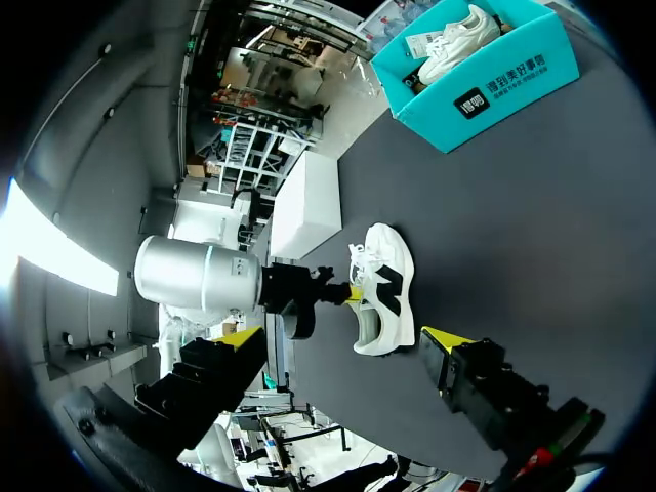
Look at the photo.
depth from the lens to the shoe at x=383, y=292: 409 millimeters.
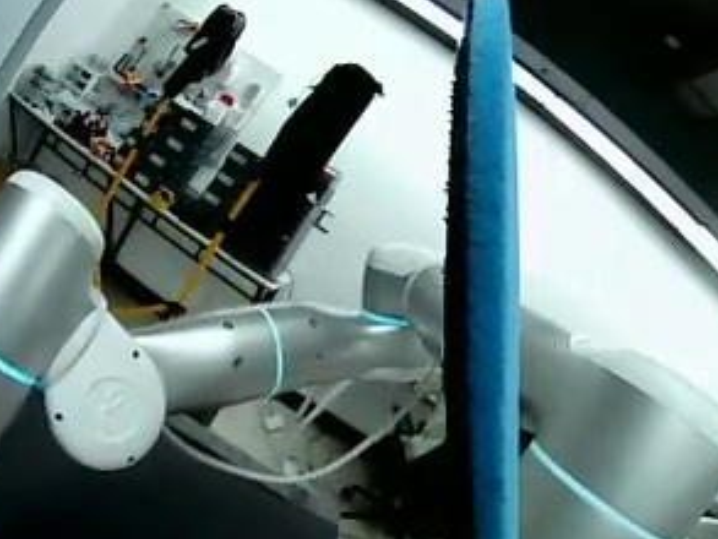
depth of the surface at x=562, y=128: 3095 millimeters.
